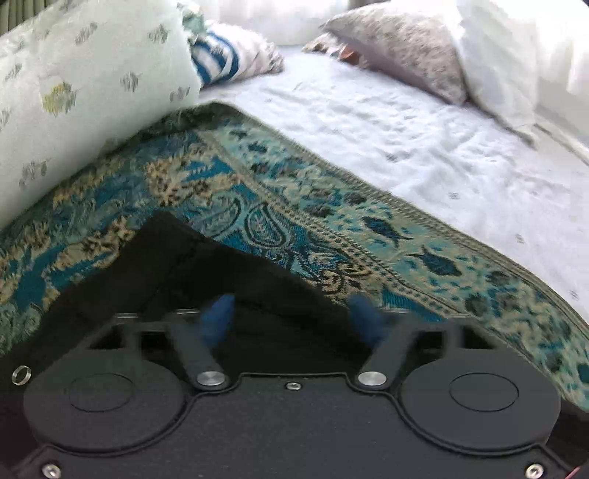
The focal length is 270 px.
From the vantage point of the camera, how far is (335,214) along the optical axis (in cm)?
21.0

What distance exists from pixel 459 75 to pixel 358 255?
58.3 cm

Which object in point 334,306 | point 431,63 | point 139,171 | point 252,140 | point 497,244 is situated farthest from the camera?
point 431,63

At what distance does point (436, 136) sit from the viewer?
32.9 cm

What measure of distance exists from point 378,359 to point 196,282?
0.399 ft

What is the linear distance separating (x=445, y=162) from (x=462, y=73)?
405 millimetres

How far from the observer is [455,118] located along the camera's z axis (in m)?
0.401

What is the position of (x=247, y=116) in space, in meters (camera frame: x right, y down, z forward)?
(-0.063, -0.158, 0.350)

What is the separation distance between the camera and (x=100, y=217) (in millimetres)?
205

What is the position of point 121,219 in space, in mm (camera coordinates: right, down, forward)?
(-147, -11, 201)

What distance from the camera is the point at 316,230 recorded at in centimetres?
19.8

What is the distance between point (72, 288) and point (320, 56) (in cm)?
94.0

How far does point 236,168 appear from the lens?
254 millimetres

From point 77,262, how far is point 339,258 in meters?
0.200

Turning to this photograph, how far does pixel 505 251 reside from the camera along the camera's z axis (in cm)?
18.1

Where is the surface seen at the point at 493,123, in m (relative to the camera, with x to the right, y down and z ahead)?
(0.404, -0.219, 0.415)

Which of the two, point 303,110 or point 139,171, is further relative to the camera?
point 303,110

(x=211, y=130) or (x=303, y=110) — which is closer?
(x=211, y=130)

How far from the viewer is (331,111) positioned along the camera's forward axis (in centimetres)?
37.2

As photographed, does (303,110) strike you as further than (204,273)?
Yes

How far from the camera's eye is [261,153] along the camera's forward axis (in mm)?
274

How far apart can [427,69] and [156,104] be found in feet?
1.816

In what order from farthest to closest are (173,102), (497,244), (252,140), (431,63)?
(431,63)
(173,102)
(252,140)
(497,244)
